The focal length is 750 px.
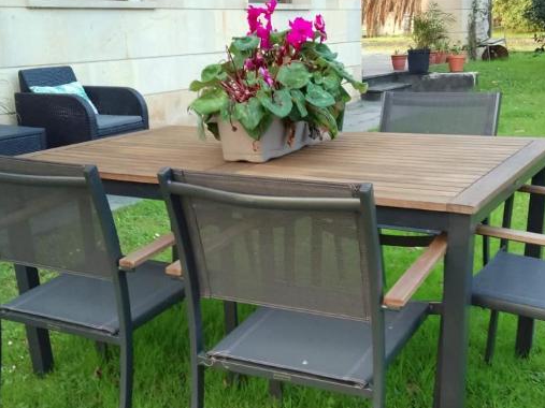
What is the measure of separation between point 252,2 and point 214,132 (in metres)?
6.64

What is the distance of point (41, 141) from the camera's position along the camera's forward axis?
5.33 meters

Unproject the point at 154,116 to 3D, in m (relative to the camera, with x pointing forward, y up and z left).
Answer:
(7.33, 0.83, 1.13)

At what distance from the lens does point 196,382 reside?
1.87 meters

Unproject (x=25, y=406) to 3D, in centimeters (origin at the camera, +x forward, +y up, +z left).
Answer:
(237, -64, 78)

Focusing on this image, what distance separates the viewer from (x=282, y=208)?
5.11 ft

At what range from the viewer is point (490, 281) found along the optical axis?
86.6 inches

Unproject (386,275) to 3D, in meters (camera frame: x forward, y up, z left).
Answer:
(3.32, -0.32, -0.51)

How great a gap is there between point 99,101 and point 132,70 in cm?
84

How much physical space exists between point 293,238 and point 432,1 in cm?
1437

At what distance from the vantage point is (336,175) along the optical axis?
2.19 m

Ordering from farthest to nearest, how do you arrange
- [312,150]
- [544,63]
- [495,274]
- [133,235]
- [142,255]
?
[544,63], [133,235], [312,150], [495,274], [142,255]

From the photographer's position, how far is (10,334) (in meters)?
2.96

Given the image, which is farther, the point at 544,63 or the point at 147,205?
the point at 544,63

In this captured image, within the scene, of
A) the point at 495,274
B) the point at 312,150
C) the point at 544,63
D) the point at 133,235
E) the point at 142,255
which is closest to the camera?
the point at 142,255

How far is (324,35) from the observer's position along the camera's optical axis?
2572 millimetres

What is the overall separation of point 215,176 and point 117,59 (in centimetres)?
556

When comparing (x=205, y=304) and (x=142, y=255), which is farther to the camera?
(x=205, y=304)

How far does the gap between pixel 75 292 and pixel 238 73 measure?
85 centimetres

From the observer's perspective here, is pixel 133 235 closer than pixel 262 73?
No

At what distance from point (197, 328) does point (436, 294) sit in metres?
1.70

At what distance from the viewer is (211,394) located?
2400mm

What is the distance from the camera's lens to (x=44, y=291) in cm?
230
